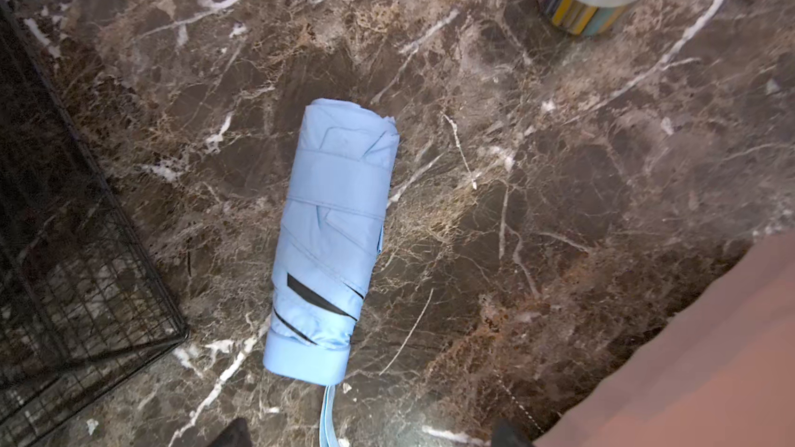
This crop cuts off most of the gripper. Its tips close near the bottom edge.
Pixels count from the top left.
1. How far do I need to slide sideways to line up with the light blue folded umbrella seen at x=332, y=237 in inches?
0.8 inches left
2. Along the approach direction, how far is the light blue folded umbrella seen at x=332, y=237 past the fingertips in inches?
Around 4.1 inches
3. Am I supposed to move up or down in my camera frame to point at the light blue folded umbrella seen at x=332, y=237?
Up
